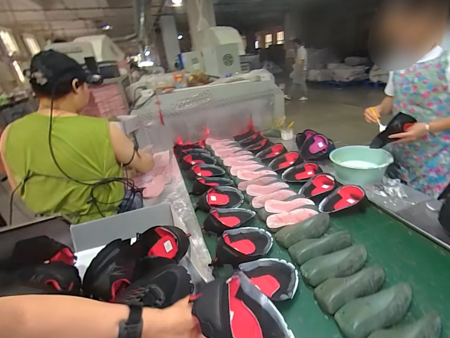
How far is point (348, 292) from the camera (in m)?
0.747
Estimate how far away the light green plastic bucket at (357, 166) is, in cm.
138.0
